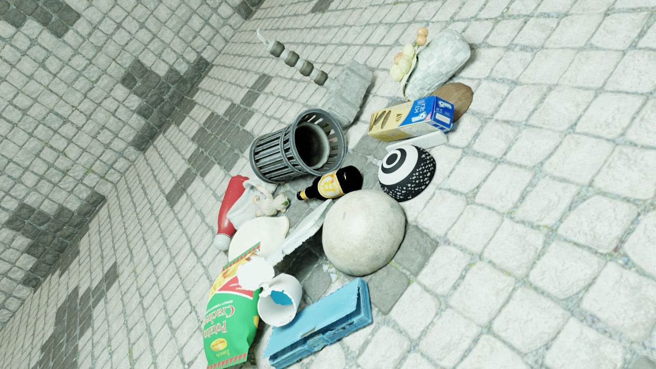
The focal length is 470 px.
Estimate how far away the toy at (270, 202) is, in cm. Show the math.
Edge pixels: (252, 201), (289, 201)
Real size across the view ≈ 9.6 cm
Size in the image = 289 − 252 = 37 px
Depth = focal length × real size / size in the image = 470 × 9.6 / 37 = 121.9 cm
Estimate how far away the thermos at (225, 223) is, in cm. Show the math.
Edge pixels: (239, 175), (219, 250)
Real size across the view ≈ 22.4 cm
Size in the image = √((239 − 219)² + (250 − 175)²) = 78 px
Depth = focal length × real size / size in the image = 470 × 22.4 / 78 = 135.0 cm
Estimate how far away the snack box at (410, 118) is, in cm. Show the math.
Edge pixels: (369, 125), (454, 111)
Real size across the view ≈ 18.2 cm
Size in the image = √((454 − 369)² + (125 − 111)²) = 86 px
Depth = focal length × real size / size in the image = 470 × 18.2 / 86 = 99.5 cm
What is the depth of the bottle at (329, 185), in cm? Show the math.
Edge pixels: (297, 198), (361, 174)
Real size across the view ≈ 15.9 cm
Size in the image = √((361 − 297)² + (198 − 174)²) = 68 px
Depth = focal length × real size / size in the image = 470 × 15.9 / 68 = 109.9 cm
